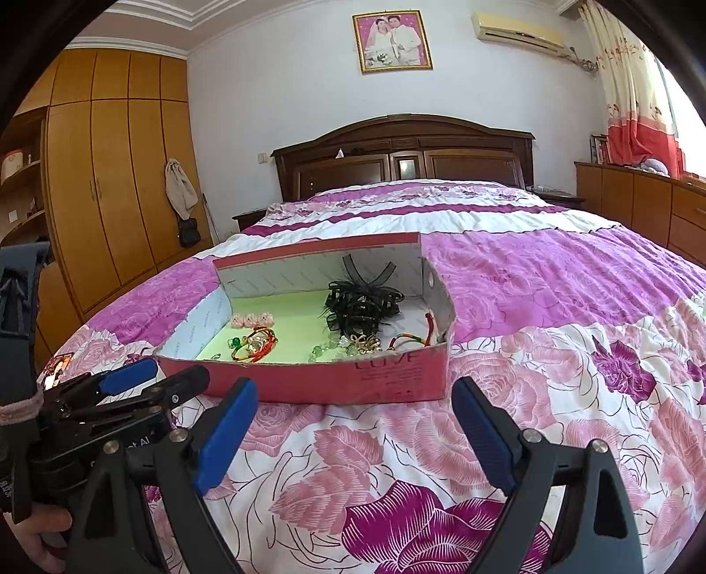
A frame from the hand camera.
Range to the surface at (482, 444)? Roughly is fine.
The surface at (482, 444) sits about 8 centimetres away.
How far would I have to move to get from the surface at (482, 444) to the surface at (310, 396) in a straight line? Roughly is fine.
About 15 centimetres.
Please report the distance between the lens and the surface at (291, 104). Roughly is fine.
About 170 centimetres from the camera.
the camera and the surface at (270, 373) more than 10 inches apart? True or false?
false
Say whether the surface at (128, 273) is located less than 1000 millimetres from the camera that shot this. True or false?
false
